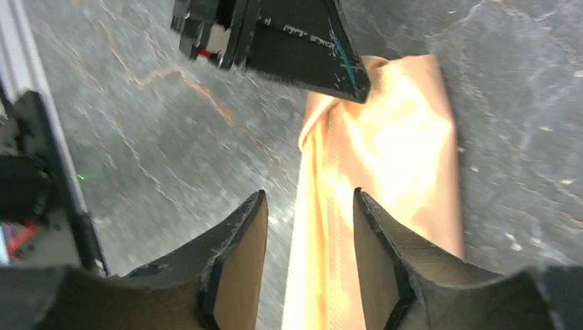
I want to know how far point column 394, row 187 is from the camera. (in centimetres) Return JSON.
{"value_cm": 21.0}
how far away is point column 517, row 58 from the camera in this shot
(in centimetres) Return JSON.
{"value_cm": 20.4}
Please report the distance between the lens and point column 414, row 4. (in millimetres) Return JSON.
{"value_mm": 233}
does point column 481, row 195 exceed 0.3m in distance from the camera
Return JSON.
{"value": false}
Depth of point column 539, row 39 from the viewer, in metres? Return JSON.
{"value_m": 0.200}
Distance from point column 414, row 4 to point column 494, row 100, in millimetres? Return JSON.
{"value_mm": 80}
